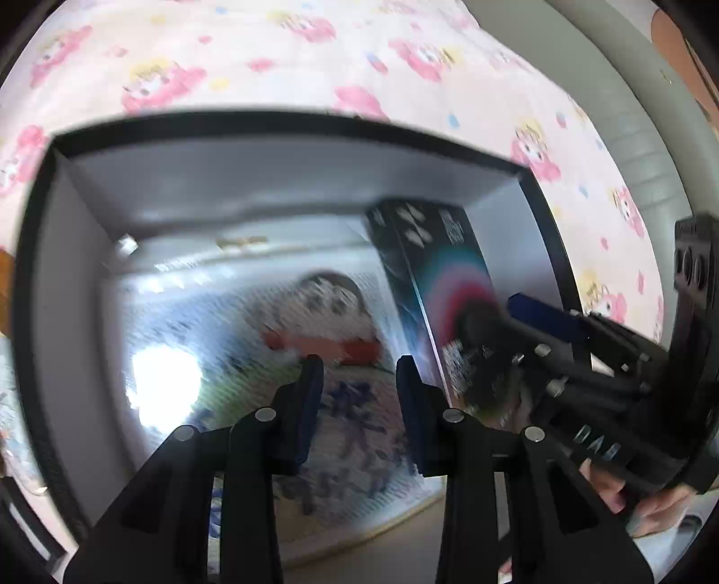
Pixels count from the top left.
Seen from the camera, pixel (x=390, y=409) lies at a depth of 16.7 cm.
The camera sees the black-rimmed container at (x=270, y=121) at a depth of 11.0 cm.
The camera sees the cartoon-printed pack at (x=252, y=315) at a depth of 15.4 cm.
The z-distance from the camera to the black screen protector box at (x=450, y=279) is 19.8 cm.
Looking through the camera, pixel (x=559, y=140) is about 29.0 cm away.
